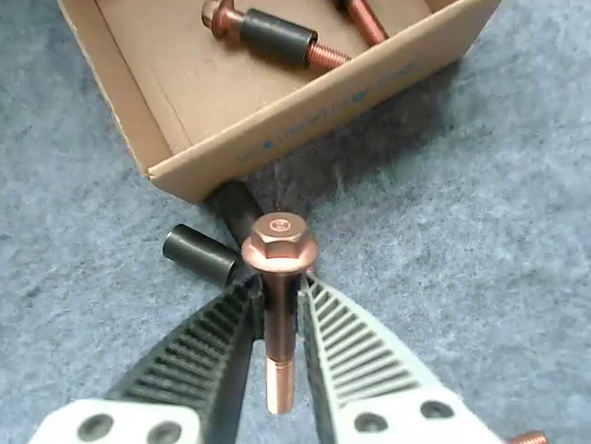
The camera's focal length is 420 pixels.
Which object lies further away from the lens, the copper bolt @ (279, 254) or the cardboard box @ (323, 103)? It would be the cardboard box.
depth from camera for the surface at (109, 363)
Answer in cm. That's 20.4 cm.
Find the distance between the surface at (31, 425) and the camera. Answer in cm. Approximately 20.4 cm.
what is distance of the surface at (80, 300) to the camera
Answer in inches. Around 8.3 in.
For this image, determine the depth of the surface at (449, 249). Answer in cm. Estimated at 19.3 cm.
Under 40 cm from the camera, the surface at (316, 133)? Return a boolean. True
